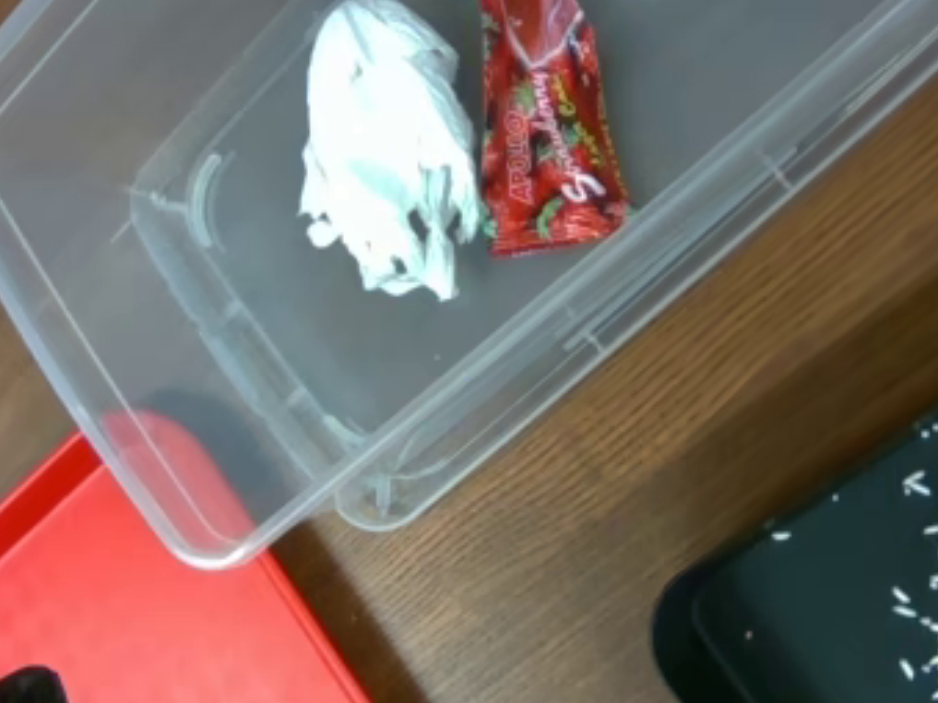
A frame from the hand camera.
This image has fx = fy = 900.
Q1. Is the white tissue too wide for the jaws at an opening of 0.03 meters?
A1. yes

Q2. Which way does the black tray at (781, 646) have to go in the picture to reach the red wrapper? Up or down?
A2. up

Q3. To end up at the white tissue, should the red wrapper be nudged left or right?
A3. left

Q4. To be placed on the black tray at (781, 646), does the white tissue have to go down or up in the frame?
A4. down

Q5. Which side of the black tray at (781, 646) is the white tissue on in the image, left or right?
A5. left

